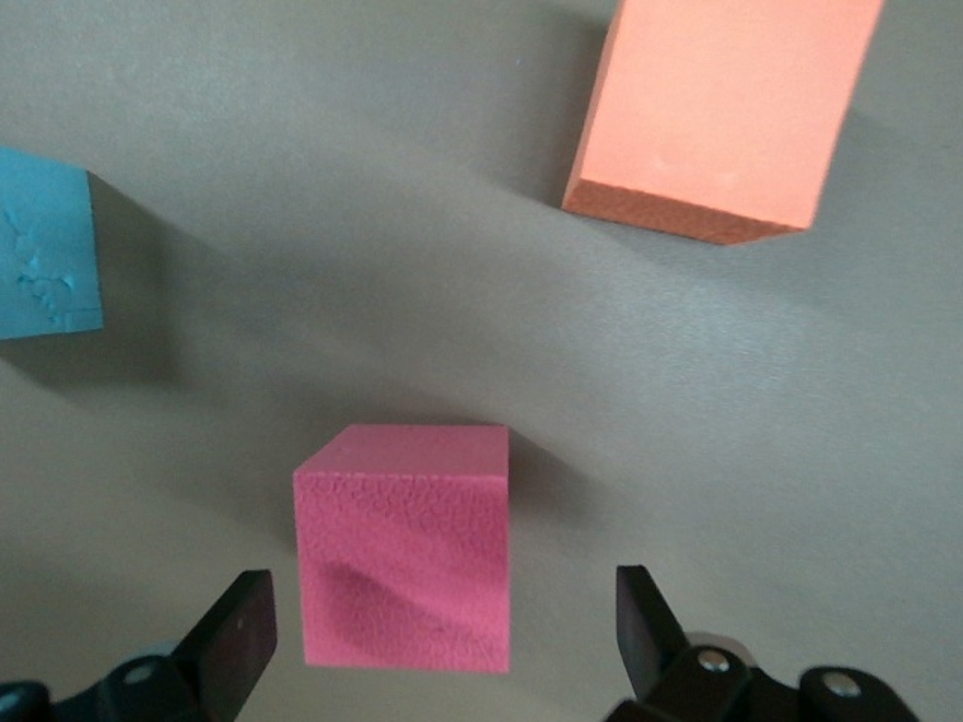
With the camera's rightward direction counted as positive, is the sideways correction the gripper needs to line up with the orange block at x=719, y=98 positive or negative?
positive
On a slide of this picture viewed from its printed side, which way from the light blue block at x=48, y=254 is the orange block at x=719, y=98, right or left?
right
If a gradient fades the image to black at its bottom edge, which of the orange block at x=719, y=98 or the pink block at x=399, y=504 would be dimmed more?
the pink block
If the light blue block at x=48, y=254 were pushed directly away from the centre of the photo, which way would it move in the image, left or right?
left
